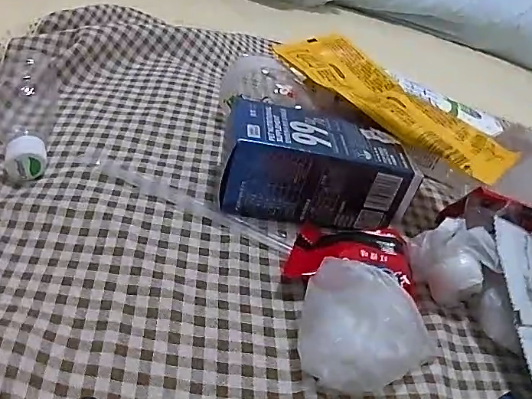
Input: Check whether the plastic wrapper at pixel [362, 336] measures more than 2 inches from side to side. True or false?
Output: True
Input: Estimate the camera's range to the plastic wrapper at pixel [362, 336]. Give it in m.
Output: Approx. 0.228 meters
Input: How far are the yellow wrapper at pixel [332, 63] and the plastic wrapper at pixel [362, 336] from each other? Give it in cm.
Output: Approx. 25.6 centimeters
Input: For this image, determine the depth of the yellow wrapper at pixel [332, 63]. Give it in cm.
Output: Approx. 37.7 centimeters
